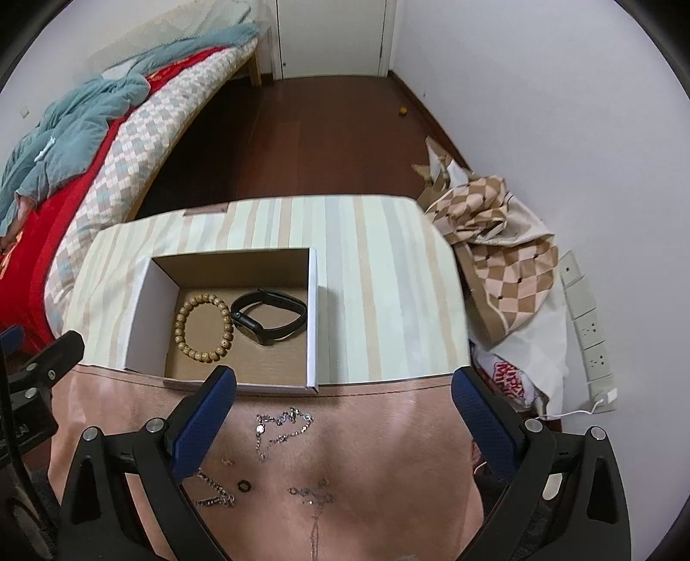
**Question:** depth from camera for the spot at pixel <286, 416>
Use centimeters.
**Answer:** 23.3 centimeters.

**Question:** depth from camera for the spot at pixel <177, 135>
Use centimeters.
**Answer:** 55.2 centimeters.

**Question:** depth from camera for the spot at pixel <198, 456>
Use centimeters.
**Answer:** 6.5 centimeters.

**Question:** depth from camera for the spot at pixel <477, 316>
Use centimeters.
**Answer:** 64.2 centimeters.

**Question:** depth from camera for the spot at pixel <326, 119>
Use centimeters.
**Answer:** 125.3 centimeters.

